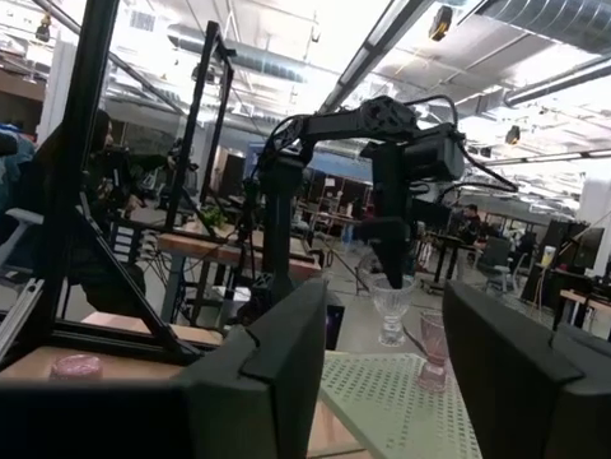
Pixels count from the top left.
| depth reading for the rack at x=390, y=395 | 0.472 metres |
| Tool tip up/down in camera frame to the rack at x=390, y=395 | down |
